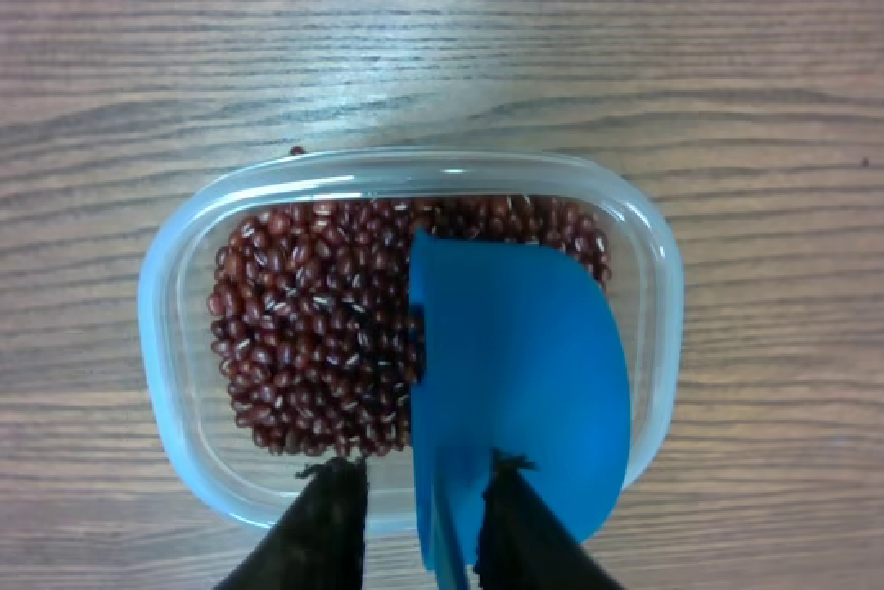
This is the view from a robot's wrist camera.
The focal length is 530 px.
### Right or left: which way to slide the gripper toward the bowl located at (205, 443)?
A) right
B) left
B)

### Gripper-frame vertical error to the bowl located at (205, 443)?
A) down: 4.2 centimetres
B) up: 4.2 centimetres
A)

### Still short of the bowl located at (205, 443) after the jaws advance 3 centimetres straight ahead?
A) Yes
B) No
A)

